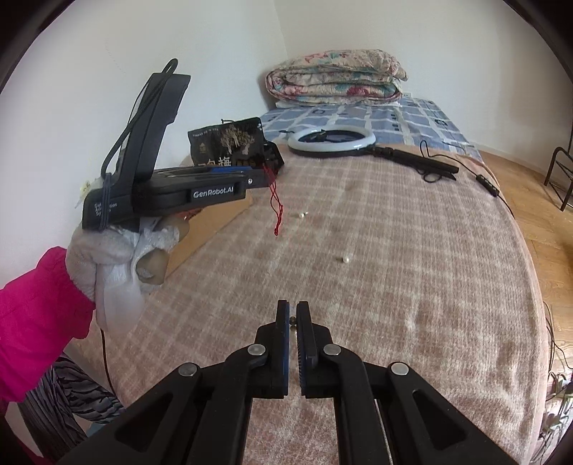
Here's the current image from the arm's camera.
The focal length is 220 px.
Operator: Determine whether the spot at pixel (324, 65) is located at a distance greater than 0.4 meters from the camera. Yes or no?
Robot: Yes.
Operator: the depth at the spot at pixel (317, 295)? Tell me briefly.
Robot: Close to 0.27 meters.
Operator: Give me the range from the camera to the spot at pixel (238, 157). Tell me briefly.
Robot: Looks like 0.47 meters.
